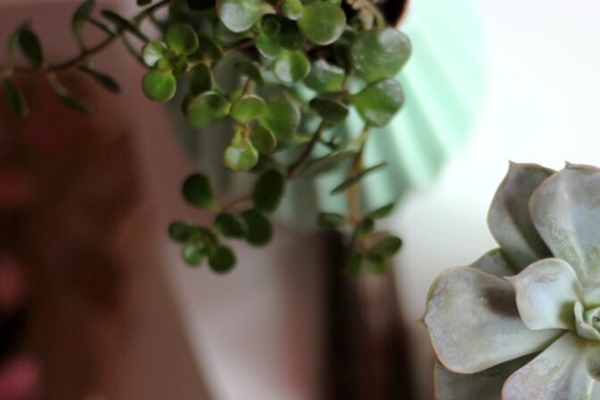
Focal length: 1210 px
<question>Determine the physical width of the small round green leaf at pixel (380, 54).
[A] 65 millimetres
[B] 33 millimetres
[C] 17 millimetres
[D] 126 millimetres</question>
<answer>C</answer>
